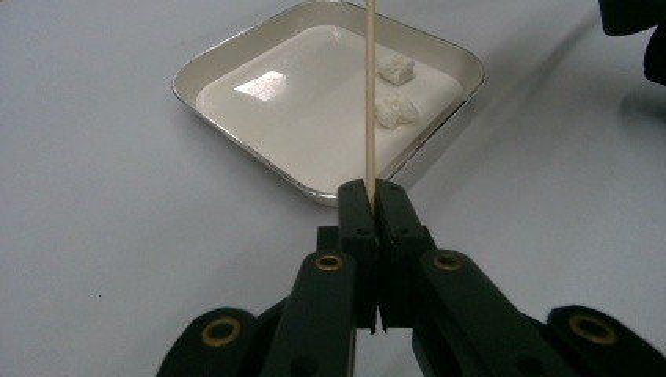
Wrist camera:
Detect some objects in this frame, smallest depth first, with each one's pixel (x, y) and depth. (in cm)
white crumpled piece: [395, 109]; 19.4 cm
white crumpled piece: [396, 69]; 21.9 cm
silver metal tray: [288, 90]; 22.2 cm

